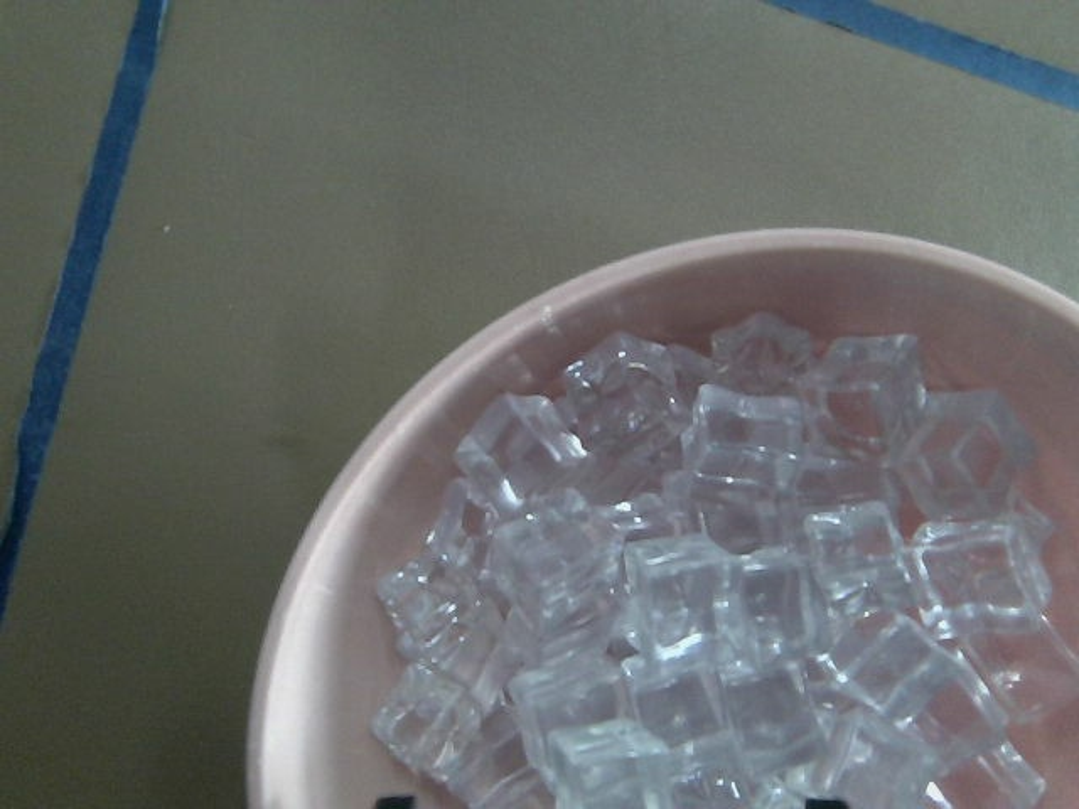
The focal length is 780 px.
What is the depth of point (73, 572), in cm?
23.5
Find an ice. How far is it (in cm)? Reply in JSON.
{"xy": [961, 462], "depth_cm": 18.4}
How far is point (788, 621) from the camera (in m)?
0.182
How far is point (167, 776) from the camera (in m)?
0.241
